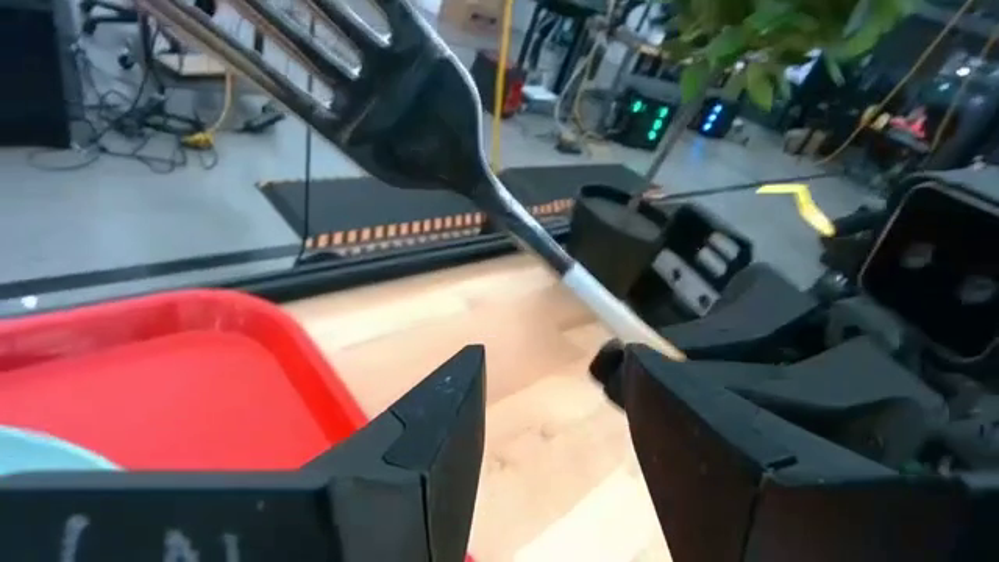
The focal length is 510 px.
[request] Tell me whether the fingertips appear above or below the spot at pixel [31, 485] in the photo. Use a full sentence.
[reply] The fingertips appear above the spot at pixel [31, 485] in the photo.
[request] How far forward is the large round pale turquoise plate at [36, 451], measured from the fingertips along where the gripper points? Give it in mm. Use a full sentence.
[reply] Along where the gripper points, the separation between its tips and the large round pale turquoise plate at [36, 451] is 86 mm.
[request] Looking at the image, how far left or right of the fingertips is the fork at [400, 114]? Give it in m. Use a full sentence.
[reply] With respect to the gripper tips, the lateral displacement of the fork at [400, 114] is 0.03 m left.
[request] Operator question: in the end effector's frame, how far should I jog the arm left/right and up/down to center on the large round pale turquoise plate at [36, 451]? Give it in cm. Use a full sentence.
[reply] The alignment correction needed for the large round pale turquoise plate at [36, 451] in the gripper frame is 22 cm left and 9 cm down.
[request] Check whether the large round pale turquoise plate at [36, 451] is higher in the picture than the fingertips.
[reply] No.
